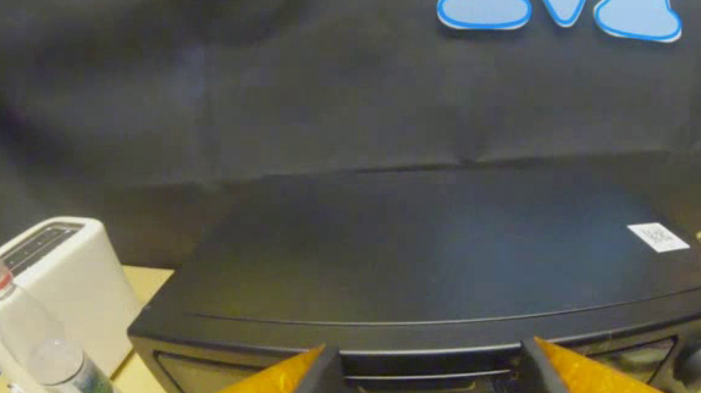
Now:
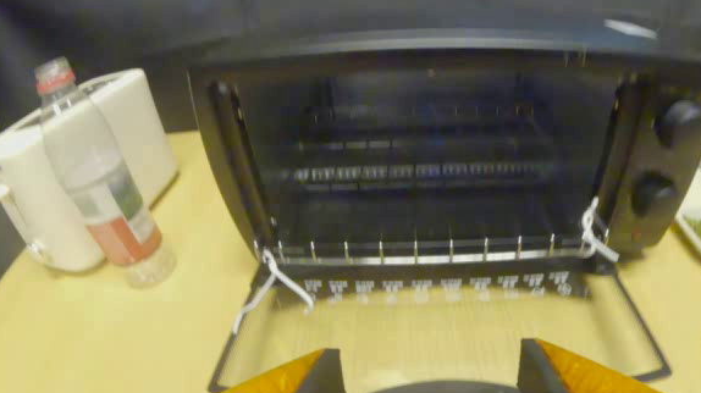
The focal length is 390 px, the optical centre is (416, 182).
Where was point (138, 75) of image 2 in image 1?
[96, 228]
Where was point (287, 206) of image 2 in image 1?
out of view
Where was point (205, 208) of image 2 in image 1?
hidden
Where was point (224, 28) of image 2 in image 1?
[190, 166]
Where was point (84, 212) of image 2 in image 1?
out of view
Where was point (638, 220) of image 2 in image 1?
out of view
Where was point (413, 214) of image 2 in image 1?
out of view
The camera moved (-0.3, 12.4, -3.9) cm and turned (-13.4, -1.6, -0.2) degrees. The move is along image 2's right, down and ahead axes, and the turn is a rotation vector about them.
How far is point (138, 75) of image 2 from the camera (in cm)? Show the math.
Same point in image 1: (96, 228)
Lens distortion: too large to triangulate
Depth by eye: about 36.9 cm
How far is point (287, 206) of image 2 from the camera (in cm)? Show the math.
Same point in image 1: out of view, so can't triangulate
Depth by eye: about 31.7 cm
